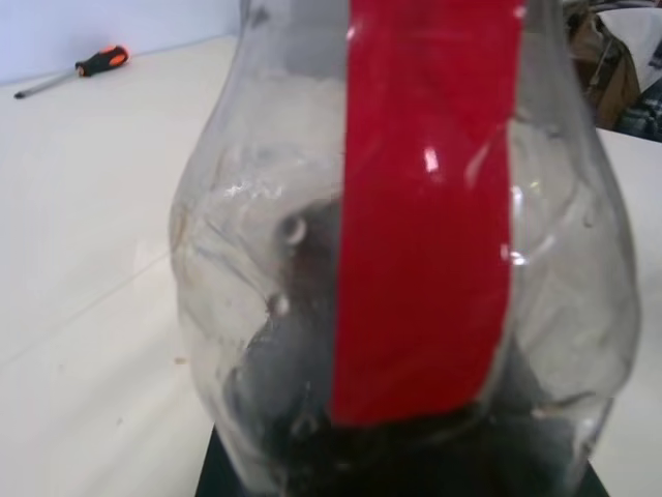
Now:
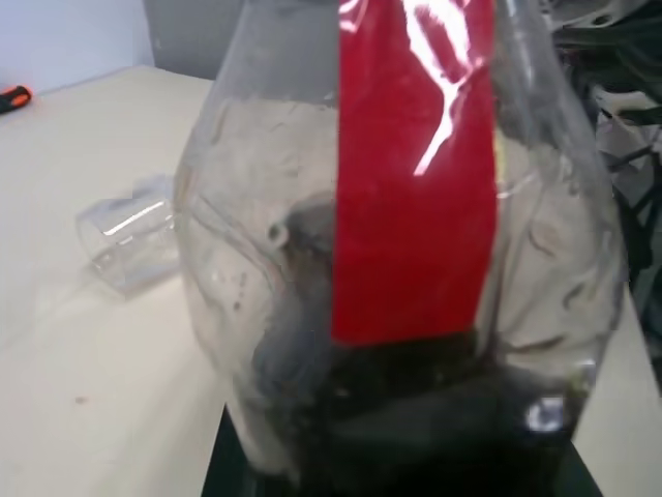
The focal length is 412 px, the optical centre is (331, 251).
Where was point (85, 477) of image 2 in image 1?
[173, 437]
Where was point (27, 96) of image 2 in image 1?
[124, 57]
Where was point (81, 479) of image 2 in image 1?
[169, 438]
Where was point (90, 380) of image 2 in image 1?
[178, 338]
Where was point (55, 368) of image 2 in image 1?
[145, 320]
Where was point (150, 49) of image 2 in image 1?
[239, 20]
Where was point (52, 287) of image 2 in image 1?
[143, 240]
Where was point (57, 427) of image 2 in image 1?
[146, 380]
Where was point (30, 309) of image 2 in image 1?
[122, 258]
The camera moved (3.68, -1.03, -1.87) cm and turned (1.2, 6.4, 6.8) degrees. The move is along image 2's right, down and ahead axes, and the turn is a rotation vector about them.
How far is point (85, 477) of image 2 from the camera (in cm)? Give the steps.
Match in image 1: (173, 437)
Lens distortion: small
Without the rotation = (173, 437) rotated by (-1.2, -6.4, -6.8) degrees = (141, 478)
Shift in x = 141 - 85 = 56 px
Pixels from centre = 141 - 331 = -190 px
Depth = (focal length * move right - pixels from centre * move ahead) / shift = (412 * 3.68 - (-190) * (-1.87)) / 56 = (1516.16 - 355.3) / 56 = 1160.86 / 56 = 20.7 cm
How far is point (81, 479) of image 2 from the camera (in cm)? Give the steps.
Match in image 1: (169, 438)
Lens distortion: small
Without the rotation = (169, 438) rotated by (-1.2, -6.4, -6.8) degrees = (137, 480)
Shift in x = 137 - 81 = 56 px
Pixels from centre = 137 - 331 = -194 px
Depth = (focal length * move right - pixels from centre * move ahead) / shift = (412 * 3.68 - (-194) * (-1.87)) / 56 = (1516.16 - 362.78) / 56 = 1153.38 / 56 = 20.6 cm
